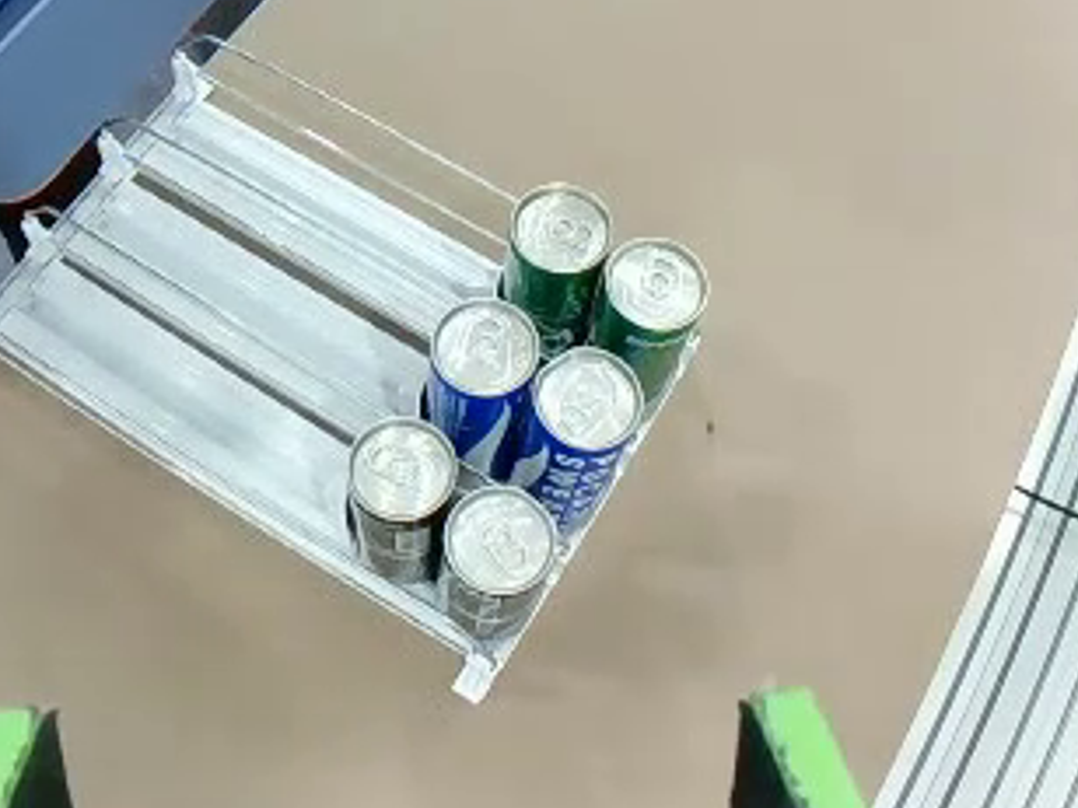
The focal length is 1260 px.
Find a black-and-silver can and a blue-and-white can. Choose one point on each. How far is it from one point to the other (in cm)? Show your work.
Black-and-silver can: pixel (404, 480), depth ≈ 58.1 cm
Blue-and-white can: pixel (582, 428), depth ≈ 57.4 cm
Difference across the image ≈ 8.6 cm
Depth difference = 58.1 - 57.4 = 0.7 cm
Distance = √(difference across the image² + depth difference²) = √(8.6² + 0.7²) = 8.6 cm
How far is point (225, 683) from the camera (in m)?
0.659
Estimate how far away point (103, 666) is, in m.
0.662
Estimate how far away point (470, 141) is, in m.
0.813
